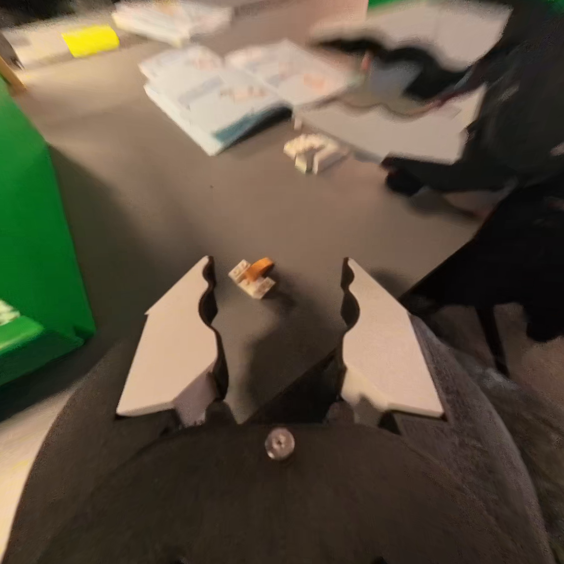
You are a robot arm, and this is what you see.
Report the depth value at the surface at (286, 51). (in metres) approximately 0.365m
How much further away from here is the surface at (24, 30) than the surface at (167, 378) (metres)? approximately 0.357m
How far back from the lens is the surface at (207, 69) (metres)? approximately 0.288m
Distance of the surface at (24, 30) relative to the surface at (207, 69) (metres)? approximately 0.438m
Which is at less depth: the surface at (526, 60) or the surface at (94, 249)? the surface at (526, 60)
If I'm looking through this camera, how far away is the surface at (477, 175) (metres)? approximately 0.140m
